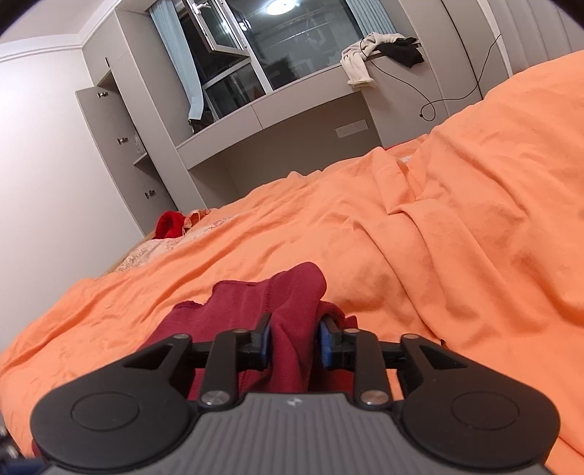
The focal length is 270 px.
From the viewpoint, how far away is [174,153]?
71.77 inches

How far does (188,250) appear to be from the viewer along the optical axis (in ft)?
1.96

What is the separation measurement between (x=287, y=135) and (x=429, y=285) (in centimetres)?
215.5

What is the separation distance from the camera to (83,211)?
151.2cm

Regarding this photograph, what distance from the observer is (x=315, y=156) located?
2.15 metres

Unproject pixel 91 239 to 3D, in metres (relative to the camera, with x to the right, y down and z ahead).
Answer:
(-1.506, -0.089, 1.555)

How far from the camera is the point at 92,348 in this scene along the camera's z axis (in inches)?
14.87

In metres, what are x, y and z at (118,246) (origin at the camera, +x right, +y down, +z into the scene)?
(-1.388, -0.046, 1.769)

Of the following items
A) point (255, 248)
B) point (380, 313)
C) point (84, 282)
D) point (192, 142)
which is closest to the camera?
point (380, 313)

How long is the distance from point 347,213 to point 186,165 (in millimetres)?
1851

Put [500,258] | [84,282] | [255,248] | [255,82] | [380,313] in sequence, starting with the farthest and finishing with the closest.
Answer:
[255,82]
[84,282]
[255,248]
[380,313]
[500,258]

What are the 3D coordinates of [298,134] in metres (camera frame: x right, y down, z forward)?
(0.021, -0.972, 2.075)

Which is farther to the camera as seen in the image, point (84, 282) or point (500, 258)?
point (84, 282)

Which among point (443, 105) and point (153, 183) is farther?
point (153, 183)

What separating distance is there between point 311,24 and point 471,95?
1.59 m

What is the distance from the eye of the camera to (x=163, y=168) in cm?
190.6

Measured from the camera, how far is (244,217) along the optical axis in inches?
23.64

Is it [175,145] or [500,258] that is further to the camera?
[175,145]

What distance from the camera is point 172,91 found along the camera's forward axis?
5.940 ft

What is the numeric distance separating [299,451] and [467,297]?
17.9 centimetres

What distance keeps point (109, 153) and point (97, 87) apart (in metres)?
0.72

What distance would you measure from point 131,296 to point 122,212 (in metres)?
1.71

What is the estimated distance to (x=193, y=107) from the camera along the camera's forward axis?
71.71 inches
